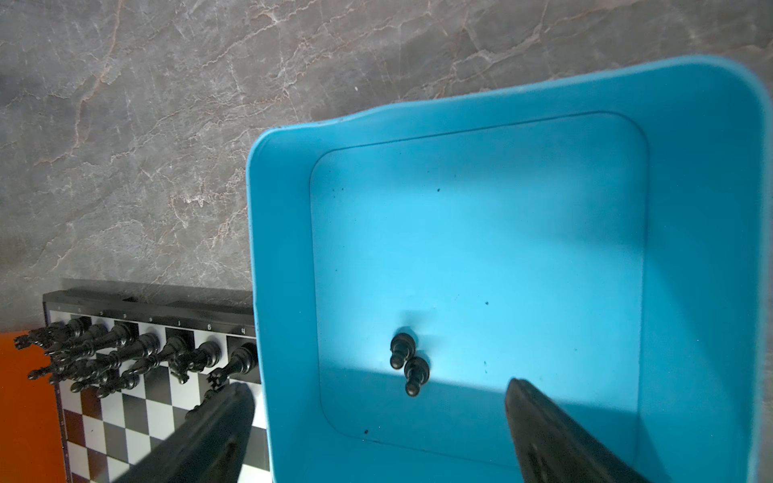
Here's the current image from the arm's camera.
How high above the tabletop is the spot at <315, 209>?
0.0 in.
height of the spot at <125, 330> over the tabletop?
0.8 in.
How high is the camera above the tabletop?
6.6 in.
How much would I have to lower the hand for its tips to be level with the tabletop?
3.3 in.
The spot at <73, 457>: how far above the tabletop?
0.7 in.
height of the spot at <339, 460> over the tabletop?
1.0 in.
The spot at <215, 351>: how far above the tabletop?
0.8 in.
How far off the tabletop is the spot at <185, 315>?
0.6 in.
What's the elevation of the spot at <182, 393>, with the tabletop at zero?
0.7 in.
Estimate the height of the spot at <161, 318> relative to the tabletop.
0.7 in.
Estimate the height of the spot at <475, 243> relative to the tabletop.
0.0 in.
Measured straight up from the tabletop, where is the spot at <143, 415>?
0.7 in.
